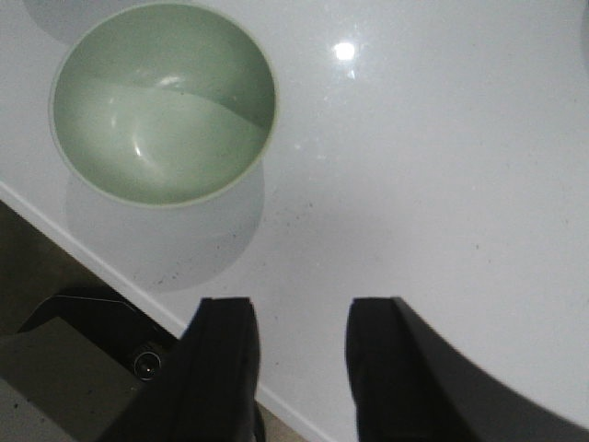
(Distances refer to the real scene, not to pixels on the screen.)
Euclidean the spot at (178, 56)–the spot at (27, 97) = 4.6 inches
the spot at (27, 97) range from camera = 13.0 inches
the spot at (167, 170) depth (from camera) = 12.3 inches
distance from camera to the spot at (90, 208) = 12.3 inches
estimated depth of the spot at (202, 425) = 2.9 inches
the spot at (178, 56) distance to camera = 12.3 inches
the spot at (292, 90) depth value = 13.4 inches
